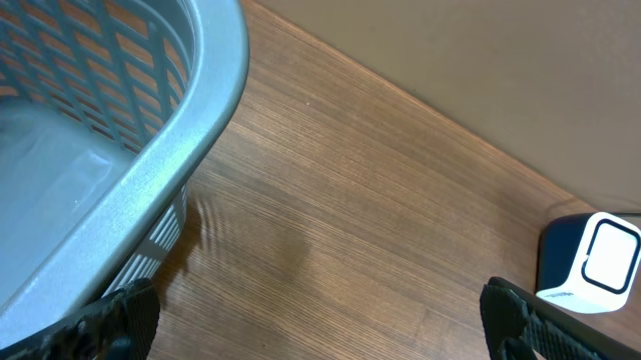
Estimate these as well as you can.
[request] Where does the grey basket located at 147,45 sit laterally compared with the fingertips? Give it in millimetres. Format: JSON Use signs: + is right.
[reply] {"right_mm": -96}
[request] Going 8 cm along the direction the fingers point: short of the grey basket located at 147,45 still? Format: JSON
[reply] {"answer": true}
